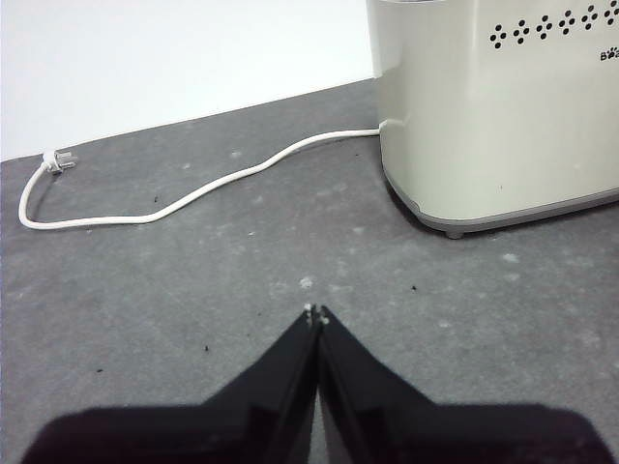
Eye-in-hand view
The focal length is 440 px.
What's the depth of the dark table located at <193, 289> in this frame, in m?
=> approx. 0.348 meters
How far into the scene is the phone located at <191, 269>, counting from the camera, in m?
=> I can't see the phone here.
